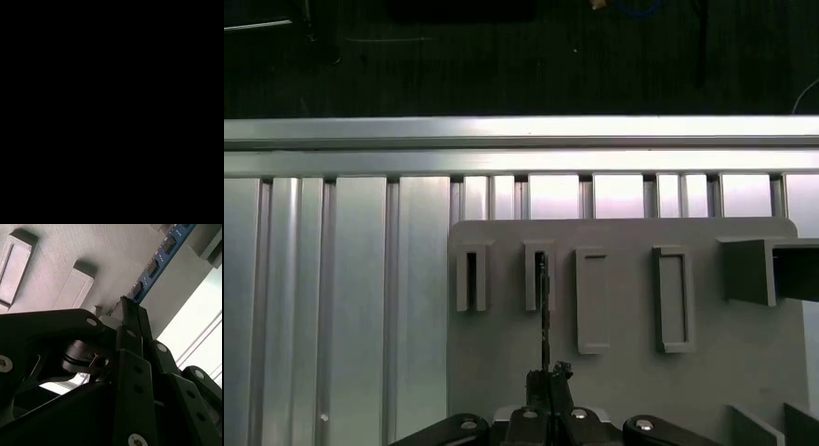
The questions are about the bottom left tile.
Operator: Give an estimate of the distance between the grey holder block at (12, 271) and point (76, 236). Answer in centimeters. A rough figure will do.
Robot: 5 cm
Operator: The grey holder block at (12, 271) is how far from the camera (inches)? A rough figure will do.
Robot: 7 in
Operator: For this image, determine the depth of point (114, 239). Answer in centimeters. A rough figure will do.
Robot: 18 cm
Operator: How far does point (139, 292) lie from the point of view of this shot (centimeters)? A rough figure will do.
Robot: 16 cm
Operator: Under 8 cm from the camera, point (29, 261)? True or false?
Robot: false
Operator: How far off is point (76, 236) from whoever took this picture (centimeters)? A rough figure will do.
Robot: 18 cm
